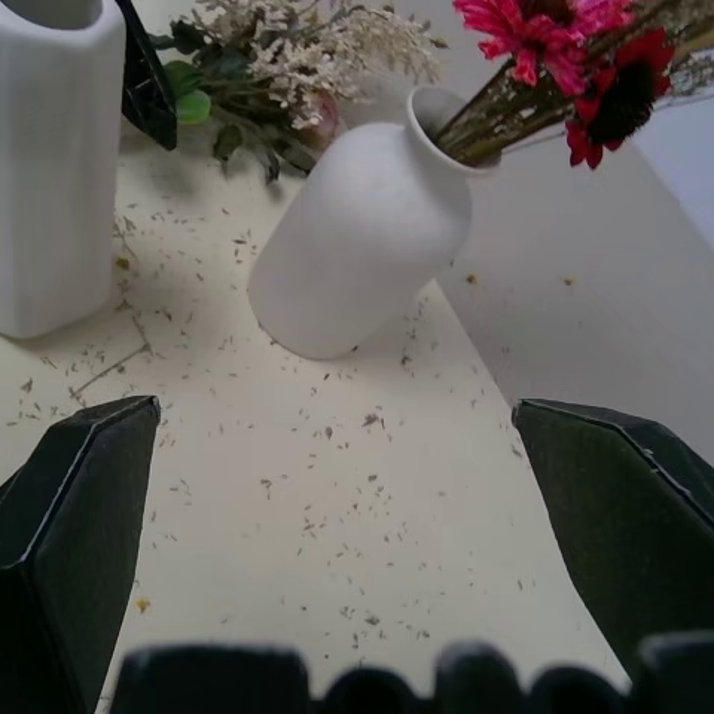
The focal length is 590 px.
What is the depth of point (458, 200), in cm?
24.4
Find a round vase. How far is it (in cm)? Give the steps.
Pixel: (377, 222)
Opposite edges: (314, 171), (432, 278)
Size in pixels = sqrt((432 - 314)^2 + (278 - 171)^2) = 159 px
Actual size ≈ 7.2 cm
Depth = focal length * actual size / size in pixels = 590 * 7.2 / 159 = 26.7 cm
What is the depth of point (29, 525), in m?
0.061
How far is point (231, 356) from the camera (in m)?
0.313
